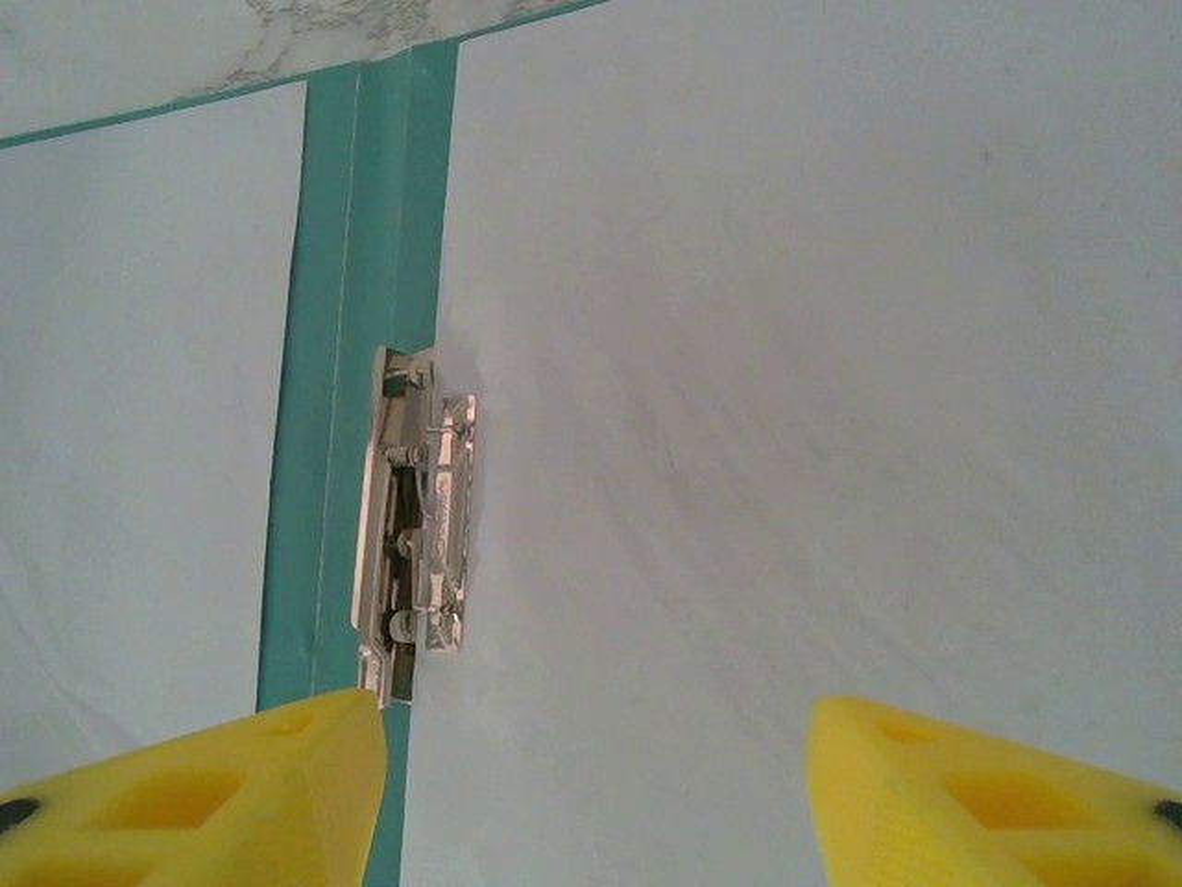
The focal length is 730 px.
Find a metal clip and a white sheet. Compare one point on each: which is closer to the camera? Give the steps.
Metal clip: at (416, 485), depth: about 20.5 cm
White sheet: at (150, 230), depth: about 26.4 cm
Comparison: 20.5 < 26.4
Closer to the camera: metal clip
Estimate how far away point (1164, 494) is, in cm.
14.8
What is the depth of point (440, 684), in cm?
19.2
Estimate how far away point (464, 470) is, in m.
0.202
